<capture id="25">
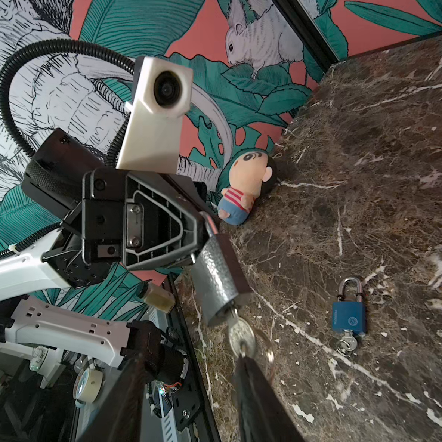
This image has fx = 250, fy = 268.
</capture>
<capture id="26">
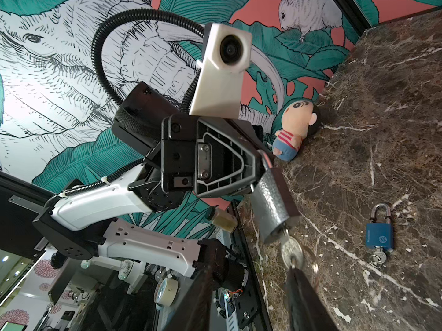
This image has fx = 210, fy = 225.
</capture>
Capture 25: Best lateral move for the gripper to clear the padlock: left.
